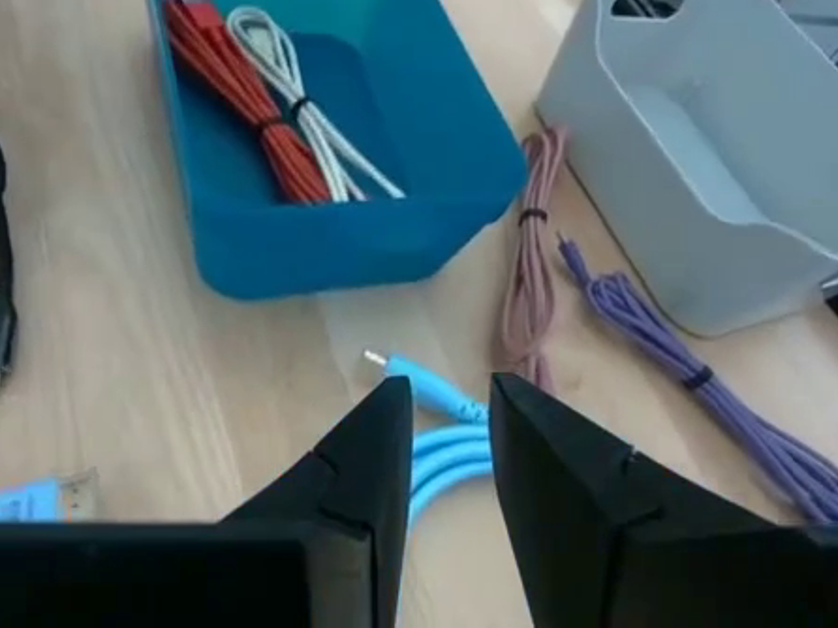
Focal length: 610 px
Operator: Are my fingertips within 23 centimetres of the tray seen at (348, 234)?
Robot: Yes
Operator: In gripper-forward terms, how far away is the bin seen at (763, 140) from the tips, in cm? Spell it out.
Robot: Twenty-eight centimetres
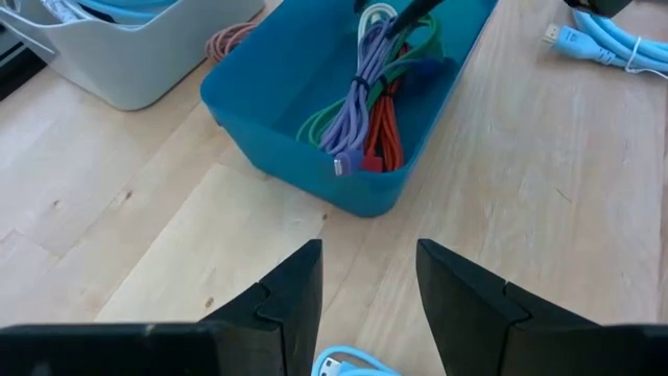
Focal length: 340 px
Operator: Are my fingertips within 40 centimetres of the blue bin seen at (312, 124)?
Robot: Yes
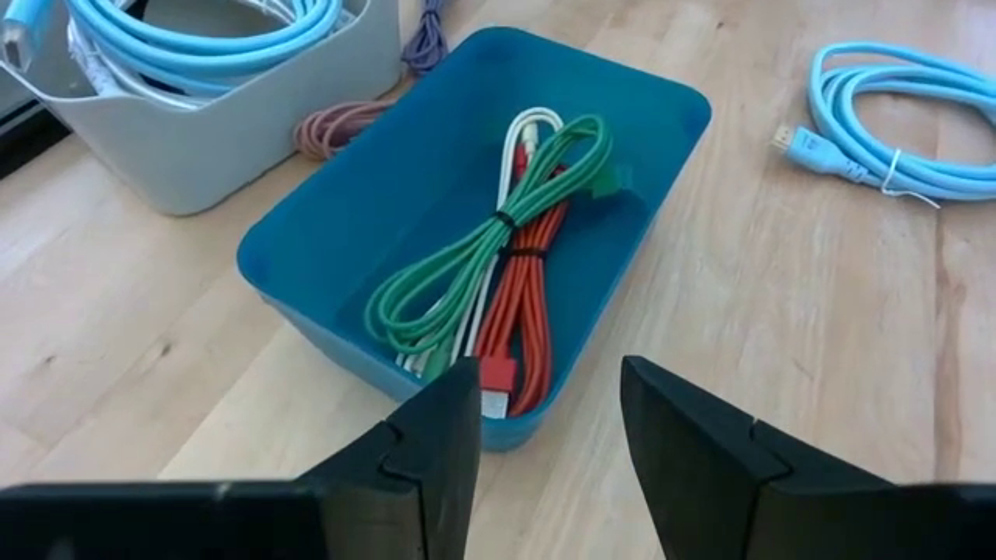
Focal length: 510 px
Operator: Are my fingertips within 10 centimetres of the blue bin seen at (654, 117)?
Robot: No
